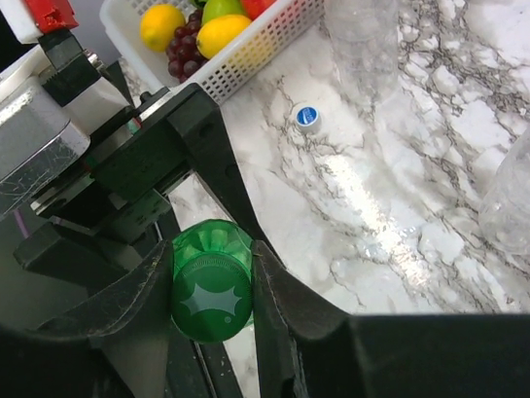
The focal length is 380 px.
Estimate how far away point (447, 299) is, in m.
0.361
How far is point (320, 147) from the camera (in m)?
0.467
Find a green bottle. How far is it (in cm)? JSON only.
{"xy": [212, 281], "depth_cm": 12.7}
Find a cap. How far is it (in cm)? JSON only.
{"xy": [307, 116], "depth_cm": 47.1}
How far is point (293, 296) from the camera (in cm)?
8.9
